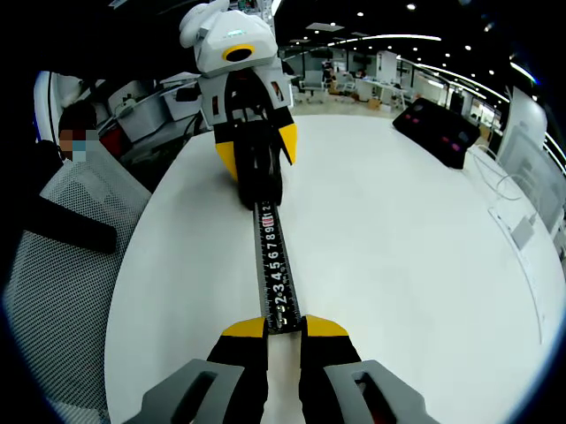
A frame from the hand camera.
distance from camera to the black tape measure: 117 mm
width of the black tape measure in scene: 26 mm
